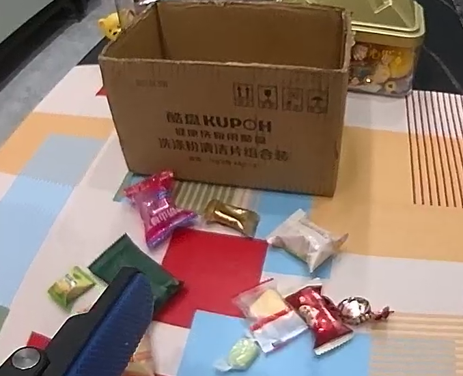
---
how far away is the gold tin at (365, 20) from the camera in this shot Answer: Close to 48.5 cm.
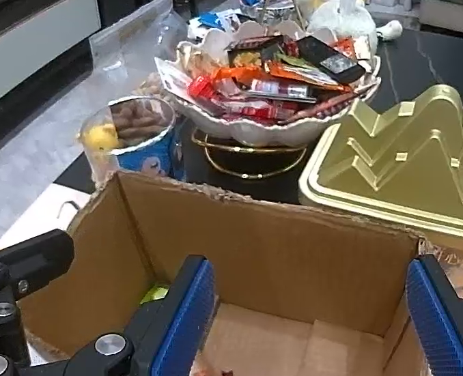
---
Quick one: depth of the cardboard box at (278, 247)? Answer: 30.4 cm or so.
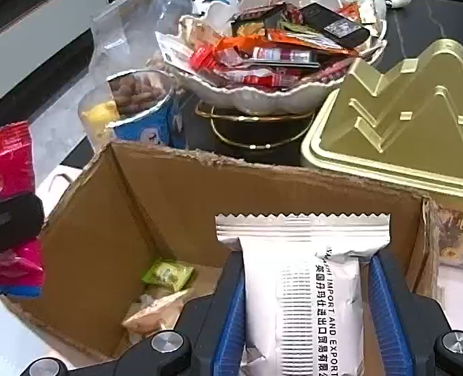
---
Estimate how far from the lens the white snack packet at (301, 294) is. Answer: Somewhere near 11.0 cm.
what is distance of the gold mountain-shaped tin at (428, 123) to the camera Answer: Estimated at 28.9 cm.
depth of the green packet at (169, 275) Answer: About 37.3 cm from the camera.
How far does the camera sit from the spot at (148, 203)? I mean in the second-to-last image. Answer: Roughly 32.9 cm.
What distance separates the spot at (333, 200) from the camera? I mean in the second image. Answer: The spot at (333, 200) sits about 35.0 cm away.
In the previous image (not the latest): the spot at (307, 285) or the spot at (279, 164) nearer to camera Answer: The spot at (307, 285) is closer to the camera.
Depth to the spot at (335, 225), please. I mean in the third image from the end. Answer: I'd estimate 41.2 cm.
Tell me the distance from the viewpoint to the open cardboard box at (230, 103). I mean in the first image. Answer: The open cardboard box at (230, 103) sits about 36.8 cm away.
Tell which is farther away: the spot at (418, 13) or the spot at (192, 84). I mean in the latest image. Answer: I think the spot at (418, 13).
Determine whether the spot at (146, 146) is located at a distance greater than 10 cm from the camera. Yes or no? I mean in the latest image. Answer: Yes.
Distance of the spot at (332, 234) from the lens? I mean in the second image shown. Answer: Around 27.4 cm.
